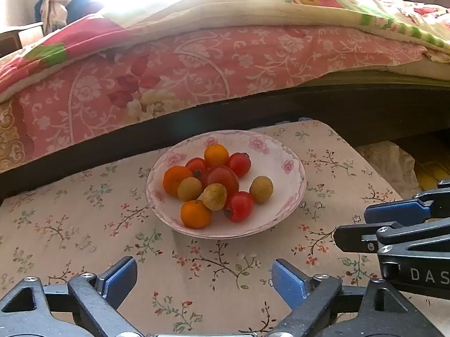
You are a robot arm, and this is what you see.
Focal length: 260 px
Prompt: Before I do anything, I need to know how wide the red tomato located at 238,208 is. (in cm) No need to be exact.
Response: About 3 cm

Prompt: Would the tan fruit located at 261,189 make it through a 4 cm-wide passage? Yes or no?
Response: Yes

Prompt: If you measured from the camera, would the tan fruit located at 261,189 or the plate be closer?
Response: The tan fruit

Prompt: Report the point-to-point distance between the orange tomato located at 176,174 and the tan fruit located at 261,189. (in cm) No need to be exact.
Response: About 10 cm

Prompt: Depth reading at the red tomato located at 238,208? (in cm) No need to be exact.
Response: About 26 cm

